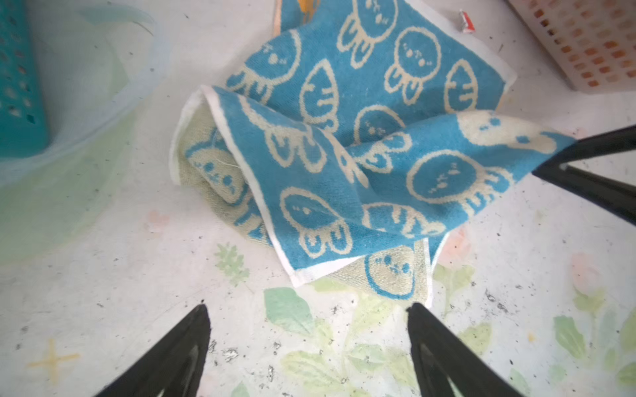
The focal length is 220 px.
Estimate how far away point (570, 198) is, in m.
0.234
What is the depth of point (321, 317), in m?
0.193
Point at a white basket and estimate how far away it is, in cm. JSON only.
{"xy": [570, 32], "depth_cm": 20.1}
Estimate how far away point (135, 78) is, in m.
0.178
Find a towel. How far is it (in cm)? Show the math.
Position in the image: (345, 157)
Edge pixels: (258, 51), (457, 226)
Size in pixels = √((457 - 258)² + (226 - 51)²) = 265 px
True size ≈ 19.5 cm
Distance from the camera = focal length × true size / size in pixels = 220 × 19.5 / 265 = 16.2 cm
